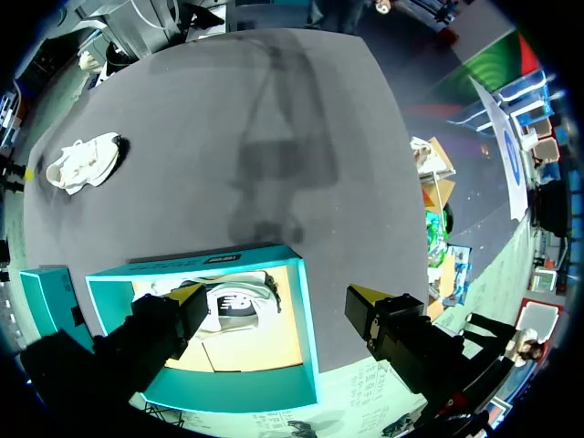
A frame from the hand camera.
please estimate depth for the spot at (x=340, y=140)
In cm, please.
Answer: 38.4
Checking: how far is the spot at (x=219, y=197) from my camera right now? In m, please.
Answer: 0.352
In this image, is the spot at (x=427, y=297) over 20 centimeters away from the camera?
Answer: yes
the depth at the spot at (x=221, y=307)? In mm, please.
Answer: 300
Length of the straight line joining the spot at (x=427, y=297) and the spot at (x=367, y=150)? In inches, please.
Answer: 17.7
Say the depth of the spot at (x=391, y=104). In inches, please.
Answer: 16.0
